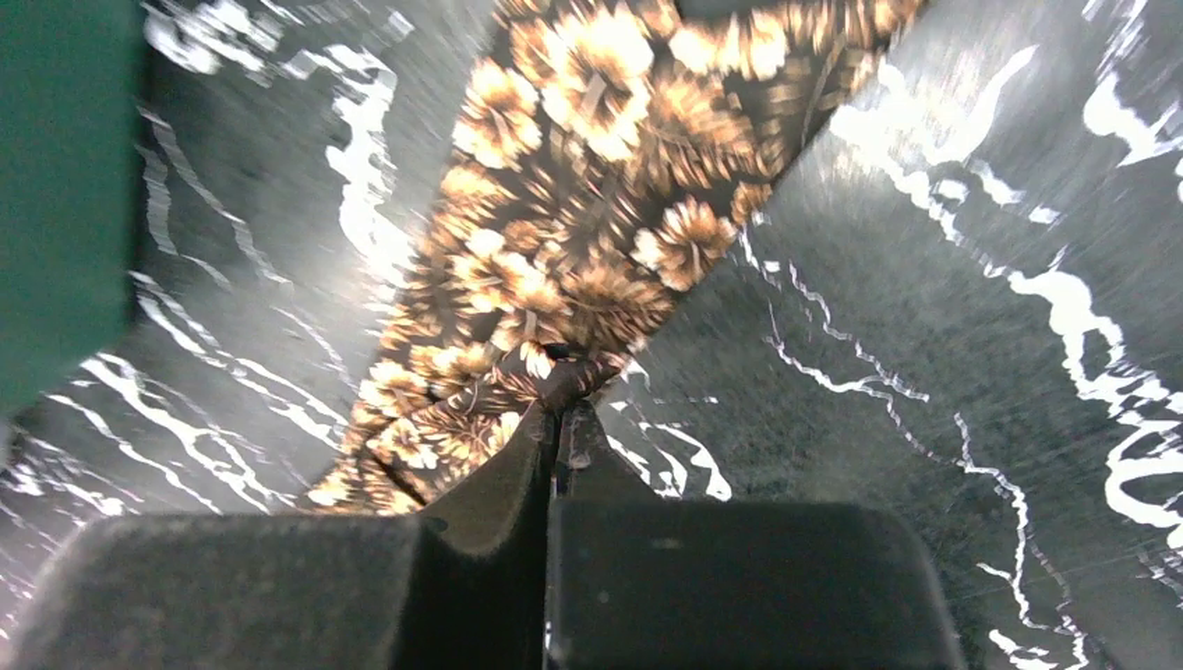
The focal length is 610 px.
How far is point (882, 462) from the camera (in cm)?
17.6
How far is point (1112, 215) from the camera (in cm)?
13.0
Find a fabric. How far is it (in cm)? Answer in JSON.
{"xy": [642, 115], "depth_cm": 14.3}
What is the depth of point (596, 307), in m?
0.173
